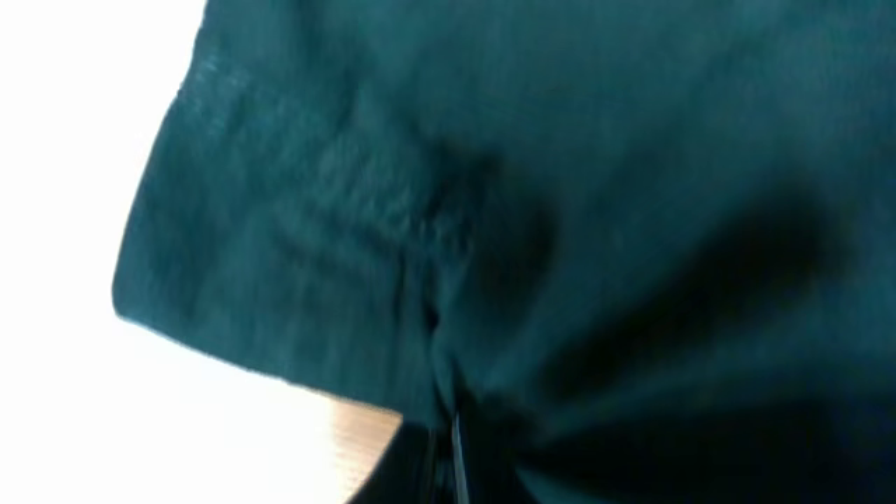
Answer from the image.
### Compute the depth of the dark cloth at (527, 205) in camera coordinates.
Approximately 0.106 metres

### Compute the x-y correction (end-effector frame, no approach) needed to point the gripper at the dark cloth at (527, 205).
0.019 metres right / 0.036 metres up

